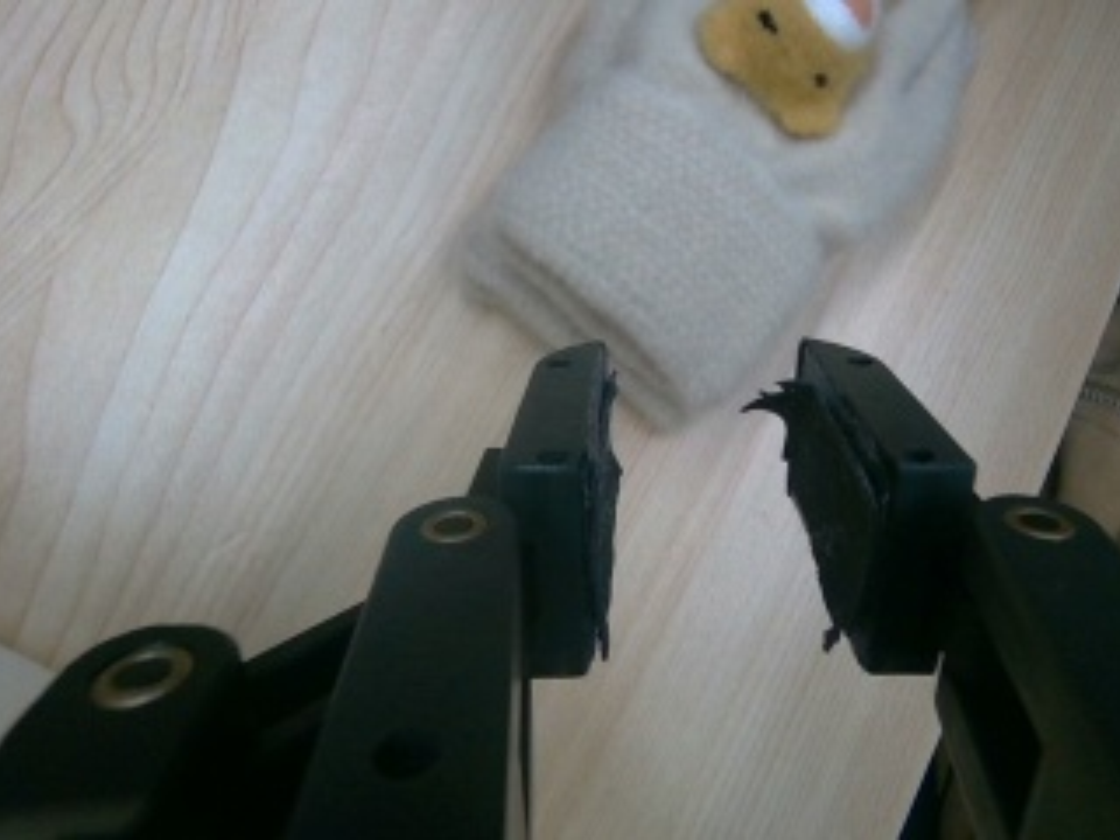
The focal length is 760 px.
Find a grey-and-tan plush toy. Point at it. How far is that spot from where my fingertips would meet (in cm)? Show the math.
Where the fingertips would meet: at (719, 433), depth ≈ 11.2 cm
Grey-and-tan plush toy: at (705, 173), depth ≈ 17.3 cm
Ahead = object depth − fingertip depth = 17.3 − 11.2 = 6.1 cm
Right of the fingertips ≈ 0.2 cm
Down from the fingertips ≈ -5.8 cm
Straight-line distance = √(ahead² + right² + down²) = √(6.1² + 0.2² + (-5.8)²) = 8.4 cm
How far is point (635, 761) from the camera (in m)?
0.19
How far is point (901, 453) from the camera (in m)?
0.08
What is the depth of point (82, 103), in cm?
19.1
